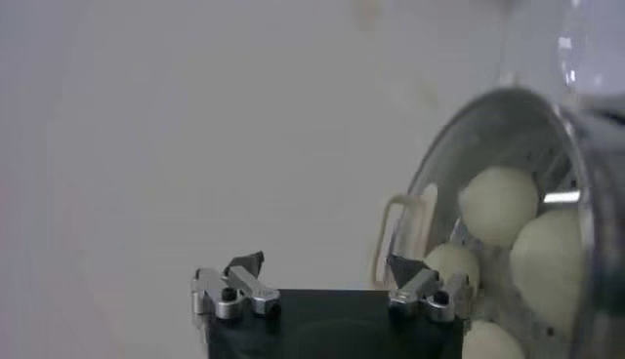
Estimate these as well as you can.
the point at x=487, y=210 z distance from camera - 28.5 centimeters
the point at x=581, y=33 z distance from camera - 47.6 centimeters
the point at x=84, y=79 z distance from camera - 66.3 centimeters
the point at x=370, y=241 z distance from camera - 62.6 centimeters
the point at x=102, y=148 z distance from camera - 63.8 centimeters
